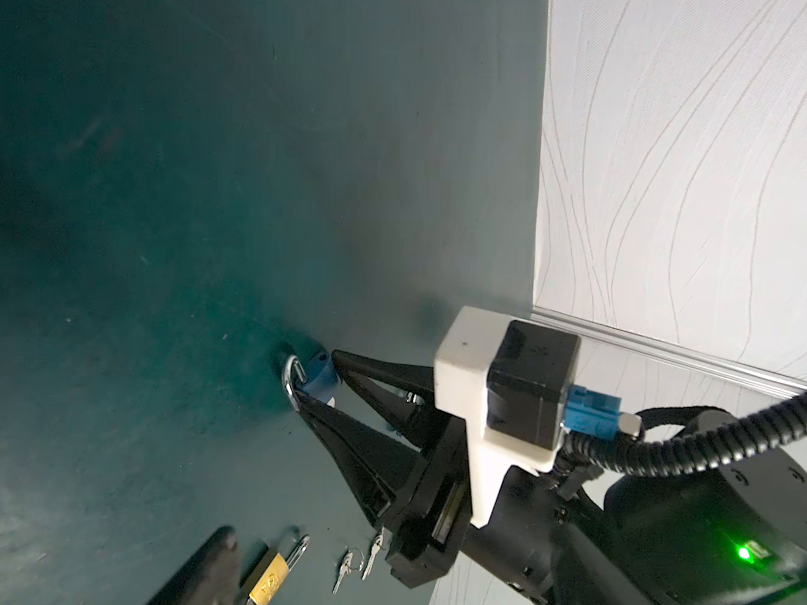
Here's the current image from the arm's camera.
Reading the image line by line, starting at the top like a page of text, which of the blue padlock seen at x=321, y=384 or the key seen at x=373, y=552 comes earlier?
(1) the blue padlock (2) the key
1
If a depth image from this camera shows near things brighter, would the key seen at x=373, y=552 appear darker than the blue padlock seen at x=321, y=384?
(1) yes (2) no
1
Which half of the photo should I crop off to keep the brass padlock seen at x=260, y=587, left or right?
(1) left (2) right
2
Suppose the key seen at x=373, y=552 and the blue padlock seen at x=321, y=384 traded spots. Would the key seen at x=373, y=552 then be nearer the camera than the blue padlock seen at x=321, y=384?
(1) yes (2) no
1
